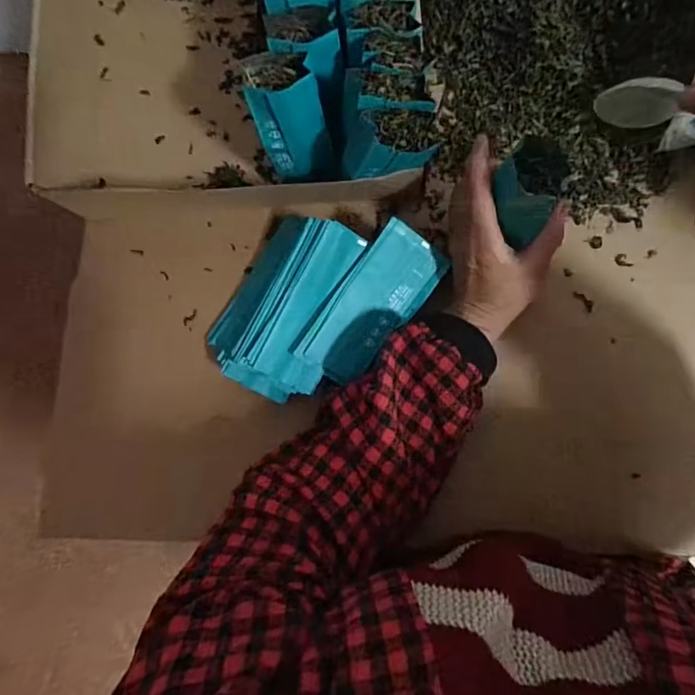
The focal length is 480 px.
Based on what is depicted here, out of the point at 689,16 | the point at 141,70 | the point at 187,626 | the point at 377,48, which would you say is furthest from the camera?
the point at 141,70

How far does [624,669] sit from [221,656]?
206 millimetres

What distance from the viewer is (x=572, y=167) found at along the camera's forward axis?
0.425 meters

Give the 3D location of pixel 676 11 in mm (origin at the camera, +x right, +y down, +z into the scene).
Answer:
(279, -285, 367)

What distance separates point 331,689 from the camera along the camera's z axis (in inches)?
9.22

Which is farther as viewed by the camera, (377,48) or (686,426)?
(686,426)

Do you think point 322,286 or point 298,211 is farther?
point 298,211

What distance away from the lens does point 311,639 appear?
0.270m

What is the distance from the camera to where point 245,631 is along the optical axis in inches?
10.98

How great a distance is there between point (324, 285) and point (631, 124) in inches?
9.74

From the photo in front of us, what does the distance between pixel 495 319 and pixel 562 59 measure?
255mm

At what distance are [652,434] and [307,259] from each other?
337 millimetres

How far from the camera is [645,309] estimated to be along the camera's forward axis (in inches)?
16.16

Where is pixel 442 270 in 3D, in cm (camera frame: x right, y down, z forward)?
(8.3, -6.9, 40.5)

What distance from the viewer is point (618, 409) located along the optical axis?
0.424 metres

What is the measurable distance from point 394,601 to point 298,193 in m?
0.340

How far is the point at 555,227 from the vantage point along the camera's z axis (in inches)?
13.80

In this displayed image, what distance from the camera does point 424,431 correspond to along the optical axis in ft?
1.225

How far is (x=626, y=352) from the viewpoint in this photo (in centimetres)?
41.8

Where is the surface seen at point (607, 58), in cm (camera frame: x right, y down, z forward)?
(23.8, -26.5, 40.3)

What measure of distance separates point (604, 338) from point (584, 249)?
0.273ft

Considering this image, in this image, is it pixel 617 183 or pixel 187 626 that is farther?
pixel 617 183

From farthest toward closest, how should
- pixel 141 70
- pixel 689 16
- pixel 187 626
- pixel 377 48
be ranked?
pixel 141 70, pixel 689 16, pixel 377 48, pixel 187 626
